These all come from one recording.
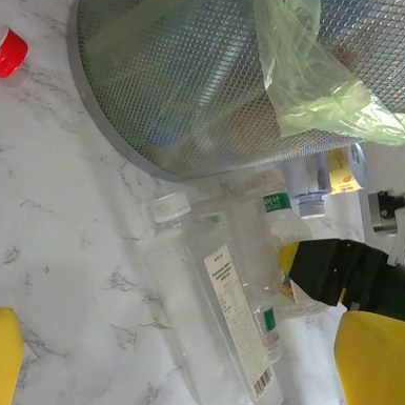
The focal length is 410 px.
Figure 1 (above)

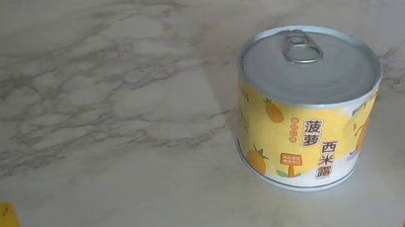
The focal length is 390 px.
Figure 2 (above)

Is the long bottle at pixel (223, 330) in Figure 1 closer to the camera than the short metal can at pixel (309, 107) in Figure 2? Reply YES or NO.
NO

